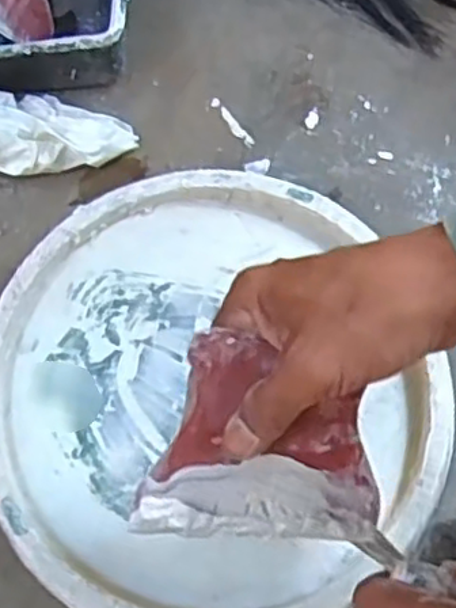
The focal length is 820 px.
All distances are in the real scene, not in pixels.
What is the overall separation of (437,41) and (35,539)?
46.4 cm

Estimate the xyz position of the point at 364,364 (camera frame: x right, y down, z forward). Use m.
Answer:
(0.055, 0.024, 0.340)

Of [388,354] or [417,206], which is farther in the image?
[417,206]

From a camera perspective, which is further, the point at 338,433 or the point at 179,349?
the point at 179,349

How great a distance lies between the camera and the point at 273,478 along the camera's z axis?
0.400m

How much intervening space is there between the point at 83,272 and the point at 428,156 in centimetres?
26.4

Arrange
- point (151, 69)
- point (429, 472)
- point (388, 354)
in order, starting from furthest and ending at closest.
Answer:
1. point (151, 69)
2. point (429, 472)
3. point (388, 354)

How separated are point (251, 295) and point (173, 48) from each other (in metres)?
0.332

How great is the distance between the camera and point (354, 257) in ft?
1.152

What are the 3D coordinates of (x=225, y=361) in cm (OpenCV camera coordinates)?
(-0.1, 2.6, 37.5)

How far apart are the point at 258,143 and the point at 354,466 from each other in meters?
0.277

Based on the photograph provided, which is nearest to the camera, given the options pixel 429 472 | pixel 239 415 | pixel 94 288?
pixel 239 415

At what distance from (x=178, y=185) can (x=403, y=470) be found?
238 millimetres

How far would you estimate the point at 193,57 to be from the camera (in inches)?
24.80

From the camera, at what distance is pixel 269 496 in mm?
402

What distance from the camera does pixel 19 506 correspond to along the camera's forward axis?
0.506 m

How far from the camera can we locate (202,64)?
629 millimetres

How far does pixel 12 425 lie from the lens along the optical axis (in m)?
0.529

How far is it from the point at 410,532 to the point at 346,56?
34.9 centimetres

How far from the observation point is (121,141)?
0.585 m

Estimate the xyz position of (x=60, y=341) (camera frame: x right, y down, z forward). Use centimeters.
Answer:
(-11.2, 2.5, 55.1)

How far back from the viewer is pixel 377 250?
0.351m

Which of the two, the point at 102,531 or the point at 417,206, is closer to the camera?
the point at 102,531
